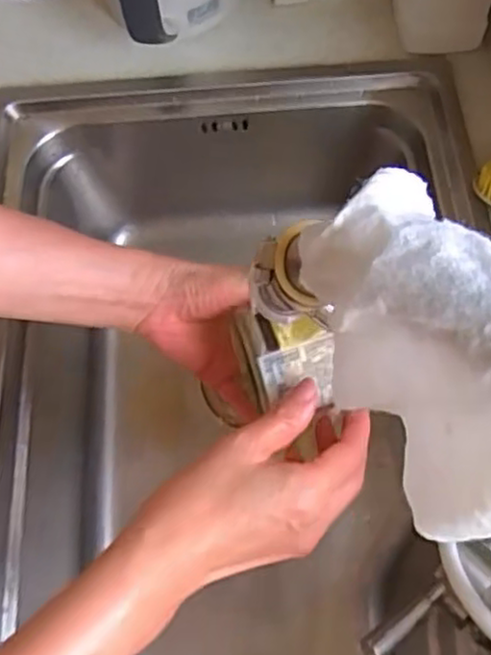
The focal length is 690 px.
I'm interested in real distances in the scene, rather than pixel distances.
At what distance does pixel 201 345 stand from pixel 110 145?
244 millimetres

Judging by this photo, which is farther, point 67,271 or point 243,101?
point 243,101

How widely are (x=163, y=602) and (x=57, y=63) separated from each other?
475mm

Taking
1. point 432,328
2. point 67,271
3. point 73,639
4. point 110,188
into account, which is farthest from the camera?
point 110,188

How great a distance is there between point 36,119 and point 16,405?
0.246 m

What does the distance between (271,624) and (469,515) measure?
55.0 cm

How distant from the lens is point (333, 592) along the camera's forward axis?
2.347ft

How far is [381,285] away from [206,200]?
589mm

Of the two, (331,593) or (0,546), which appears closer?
(0,546)

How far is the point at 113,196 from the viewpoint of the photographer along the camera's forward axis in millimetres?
716

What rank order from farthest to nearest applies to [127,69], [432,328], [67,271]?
1. [127,69]
2. [67,271]
3. [432,328]

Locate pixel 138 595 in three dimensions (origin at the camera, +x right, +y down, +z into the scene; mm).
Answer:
(-46, 116, 357)

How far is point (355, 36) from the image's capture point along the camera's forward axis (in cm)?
62.7

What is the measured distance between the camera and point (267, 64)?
24.74 inches

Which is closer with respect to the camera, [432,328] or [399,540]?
[432,328]

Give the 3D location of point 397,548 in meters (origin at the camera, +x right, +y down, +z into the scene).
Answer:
(0.149, 0.203, 0.716)

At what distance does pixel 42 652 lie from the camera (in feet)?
1.118

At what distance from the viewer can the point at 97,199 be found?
707mm

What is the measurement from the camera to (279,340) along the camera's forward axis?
42.8cm

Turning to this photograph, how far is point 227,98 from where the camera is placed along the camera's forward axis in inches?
24.25

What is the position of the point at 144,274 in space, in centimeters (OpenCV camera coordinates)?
(-6.5, -3.8, 46.3)

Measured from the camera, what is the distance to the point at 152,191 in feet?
2.369

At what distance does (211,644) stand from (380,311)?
1.963ft
